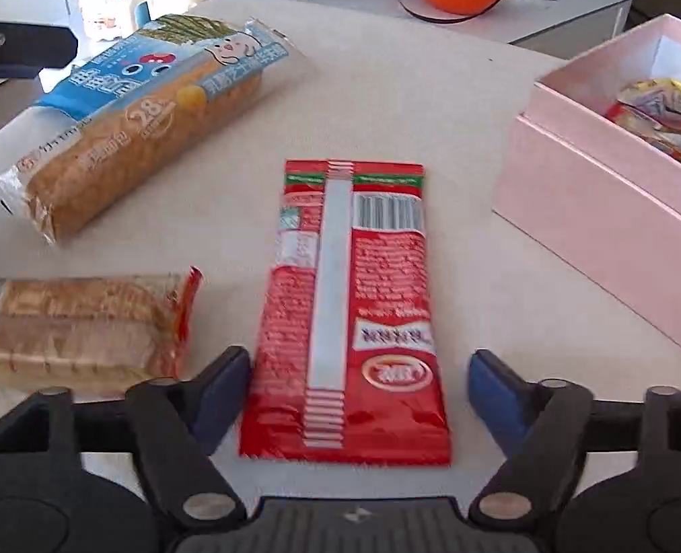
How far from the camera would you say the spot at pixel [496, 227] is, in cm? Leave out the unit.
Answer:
21.1
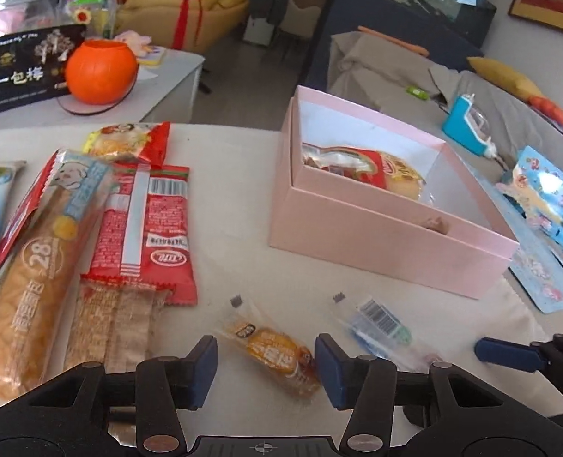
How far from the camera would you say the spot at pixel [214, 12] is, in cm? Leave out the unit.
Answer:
158.2
